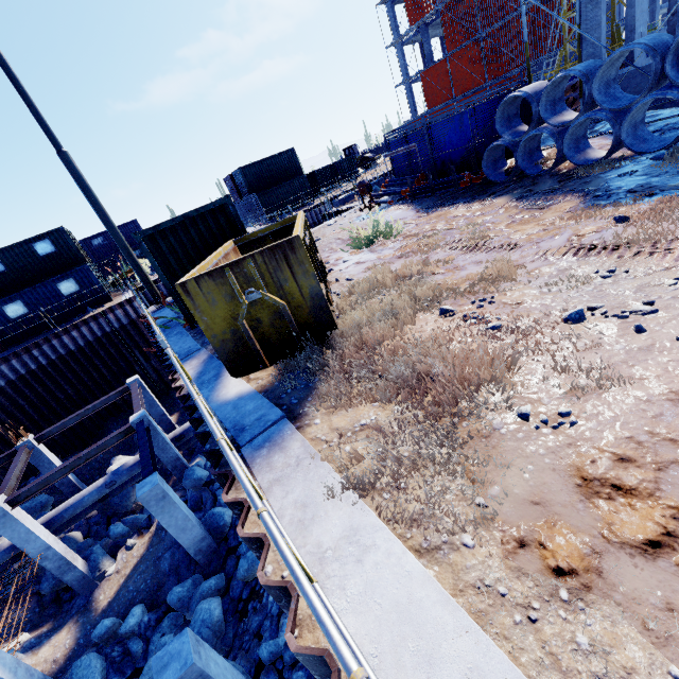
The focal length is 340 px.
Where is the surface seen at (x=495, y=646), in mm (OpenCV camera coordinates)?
(776, 1523, 1684)

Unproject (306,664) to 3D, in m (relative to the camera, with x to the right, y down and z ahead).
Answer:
(-0.20, 1.97, 2.05)

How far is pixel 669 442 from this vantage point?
2213 millimetres

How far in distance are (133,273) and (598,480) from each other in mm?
29295

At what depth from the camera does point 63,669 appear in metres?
10.7

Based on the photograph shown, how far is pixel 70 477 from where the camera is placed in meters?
16.7

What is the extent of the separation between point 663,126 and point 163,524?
17.1 m

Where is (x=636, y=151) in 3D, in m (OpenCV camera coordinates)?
(6.87, -4.36, 7.87)

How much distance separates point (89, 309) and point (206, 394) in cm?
2086

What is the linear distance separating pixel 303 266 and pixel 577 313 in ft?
10.8

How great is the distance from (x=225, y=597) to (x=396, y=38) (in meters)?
51.6

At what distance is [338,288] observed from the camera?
25.0 feet

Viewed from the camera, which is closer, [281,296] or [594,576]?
[594,576]

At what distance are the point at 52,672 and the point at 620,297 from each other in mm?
17878

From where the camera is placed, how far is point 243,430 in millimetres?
4086

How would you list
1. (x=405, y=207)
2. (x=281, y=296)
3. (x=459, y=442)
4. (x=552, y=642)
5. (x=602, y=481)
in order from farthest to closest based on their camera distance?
(x=405, y=207), (x=281, y=296), (x=459, y=442), (x=602, y=481), (x=552, y=642)

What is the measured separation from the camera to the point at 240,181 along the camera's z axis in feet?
106

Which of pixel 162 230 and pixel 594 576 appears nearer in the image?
pixel 594 576

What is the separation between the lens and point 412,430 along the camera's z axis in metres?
3.00

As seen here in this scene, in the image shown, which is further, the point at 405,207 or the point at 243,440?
the point at 405,207

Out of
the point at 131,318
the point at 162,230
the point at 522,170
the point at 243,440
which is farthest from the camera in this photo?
the point at 131,318

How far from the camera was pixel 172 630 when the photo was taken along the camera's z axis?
9.65m

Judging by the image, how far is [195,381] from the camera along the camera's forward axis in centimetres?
588
